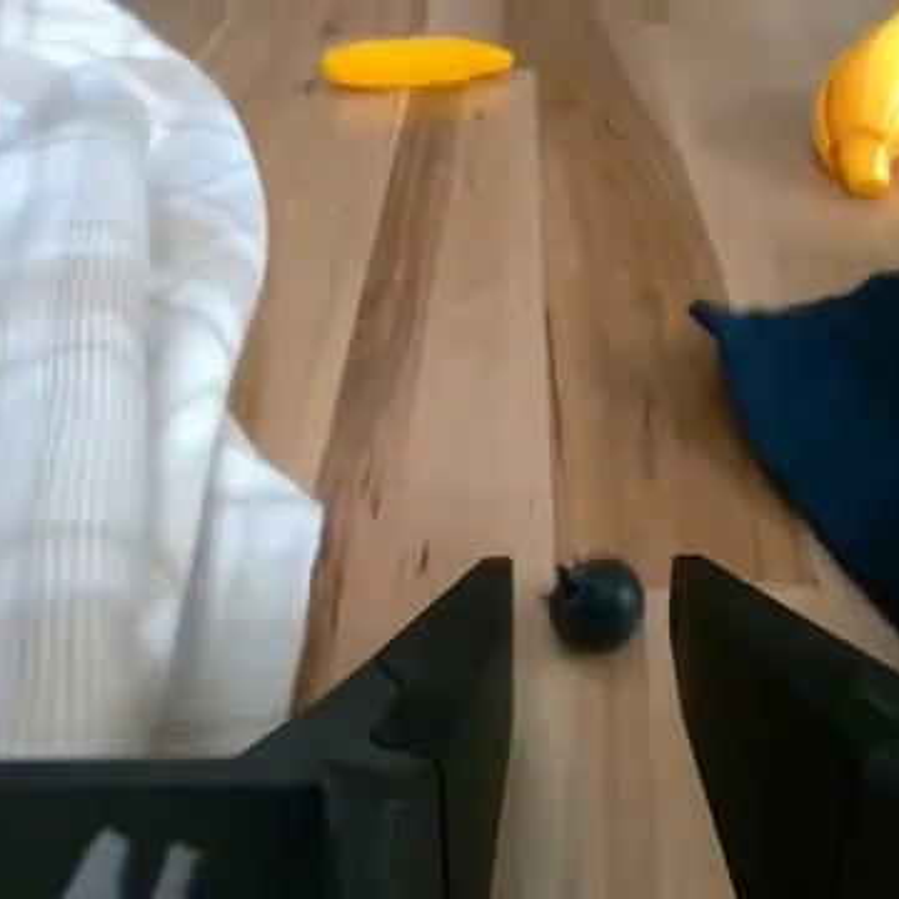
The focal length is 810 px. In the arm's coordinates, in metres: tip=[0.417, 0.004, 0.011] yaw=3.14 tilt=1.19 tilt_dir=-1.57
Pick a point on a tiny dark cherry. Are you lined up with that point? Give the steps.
Tiny dark cherry: at (595, 603)
Spot straight below the gripper: (594, 655)
Gap right in the image ≈ 0.000 m
Gap up in the image ≈ 0.005 m
Image right, in the arm's axes = (cos(yaw), sin(yaw)) = (cos(3.14), sin(3.14)) = (-1.000, 0.002)
Image up, in the arm's axes = (-sin(yaw), cos(yaw)) = (-0.002, -1.000)
Move = gap right * image right + gap up * image up = 0.000 * (-1.000, 0.002) + 0.005 * (-0.002, -1.000) = (0.000, -0.005) m
New position = tip + move = (0.417, 0.004) + (0.000, -0.005) = (0.417, -0.001) m
Length of the move = sqrt(0.000^2 + (-0.005)^2) = 0.005 m
Lined up (within 0.02 m)? 0.005 < 0.02, so yes
